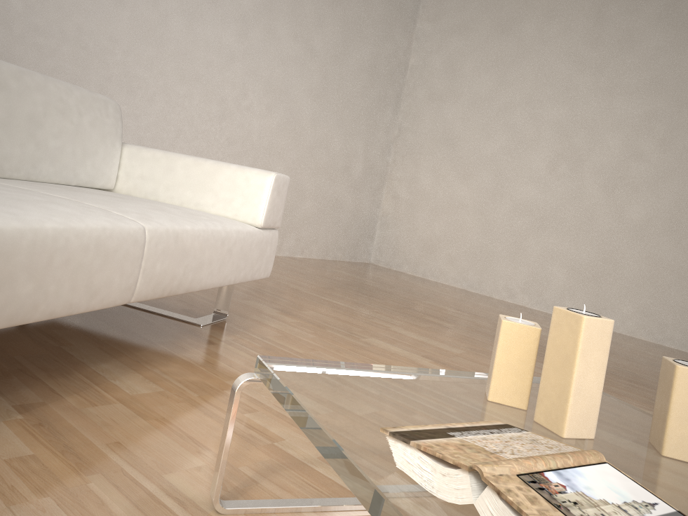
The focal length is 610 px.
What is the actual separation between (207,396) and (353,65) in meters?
3.97

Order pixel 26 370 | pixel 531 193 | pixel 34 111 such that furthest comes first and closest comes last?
pixel 531 193, pixel 34 111, pixel 26 370

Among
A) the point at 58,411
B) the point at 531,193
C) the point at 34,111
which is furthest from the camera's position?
the point at 531,193

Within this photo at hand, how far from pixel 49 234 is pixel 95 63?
2.61 metres

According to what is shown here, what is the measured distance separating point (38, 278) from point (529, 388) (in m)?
0.90

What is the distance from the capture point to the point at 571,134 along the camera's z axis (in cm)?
459

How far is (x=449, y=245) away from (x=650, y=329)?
164 cm

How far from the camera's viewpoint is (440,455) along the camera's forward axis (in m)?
0.67

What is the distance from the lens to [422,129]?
5446mm

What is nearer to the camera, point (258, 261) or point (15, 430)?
point (15, 430)

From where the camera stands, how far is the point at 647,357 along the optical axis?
11.6ft

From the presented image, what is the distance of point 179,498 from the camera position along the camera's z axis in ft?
3.55

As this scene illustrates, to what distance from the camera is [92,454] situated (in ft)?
3.82

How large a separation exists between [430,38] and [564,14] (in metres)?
1.24

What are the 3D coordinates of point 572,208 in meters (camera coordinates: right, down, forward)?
(1.71, -0.37, 4.57)

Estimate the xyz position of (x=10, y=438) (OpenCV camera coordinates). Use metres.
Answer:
(-0.59, 0.32, 1.16)

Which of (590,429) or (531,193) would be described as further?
(531,193)

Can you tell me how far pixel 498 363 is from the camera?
3.50ft

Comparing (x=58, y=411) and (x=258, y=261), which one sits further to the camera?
(x=258, y=261)

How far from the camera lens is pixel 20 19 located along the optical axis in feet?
9.98

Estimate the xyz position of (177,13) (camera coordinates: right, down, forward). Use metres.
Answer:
(-1.05, -1.53, 3.68)

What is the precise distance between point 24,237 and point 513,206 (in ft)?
13.9

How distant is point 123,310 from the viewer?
7.24 ft
